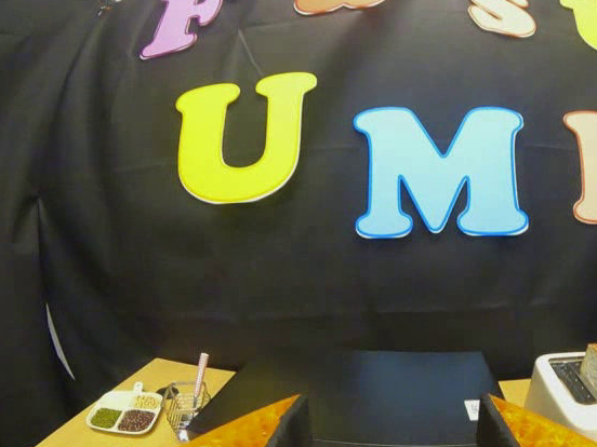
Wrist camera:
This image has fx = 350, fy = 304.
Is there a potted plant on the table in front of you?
No, I don't see a potted plant on the table.

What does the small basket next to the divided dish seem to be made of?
It seems to be made of metal wire.

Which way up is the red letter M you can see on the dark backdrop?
It's upright, but the M is blue, not red.

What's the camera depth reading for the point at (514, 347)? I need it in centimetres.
58.1 cm

